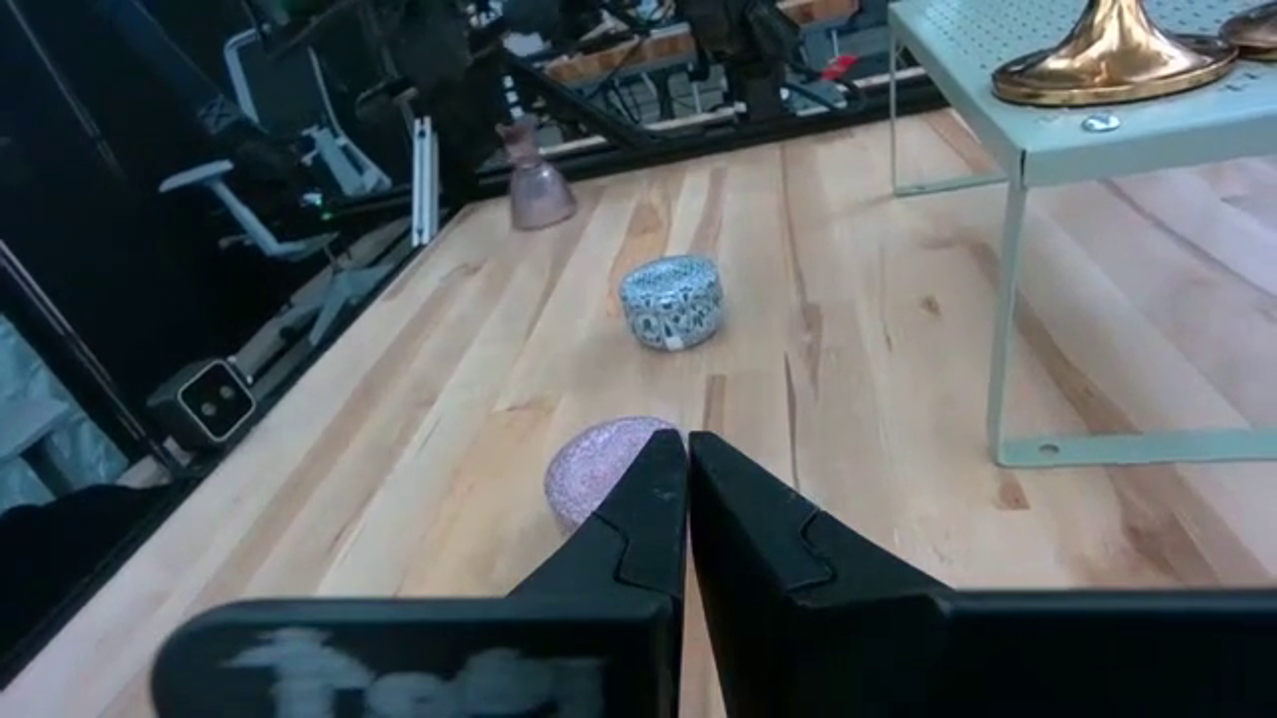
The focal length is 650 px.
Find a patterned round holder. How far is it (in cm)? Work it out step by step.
Pixel: (671, 290)
Opposite edges: (626, 315), (721, 291)
Apparent size = sqrt((721 - 626)^2 + (315 - 291)^2) = 98 px
True size ≈ 5.8 cm
Depth = focal length * true size / apparent size = 650 * 5.8 / 98 = 38.5 cm
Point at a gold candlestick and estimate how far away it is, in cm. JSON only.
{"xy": [1120, 62], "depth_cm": 20.0}
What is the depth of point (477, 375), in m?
0.428
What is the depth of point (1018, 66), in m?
0.228
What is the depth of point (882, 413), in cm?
30.7
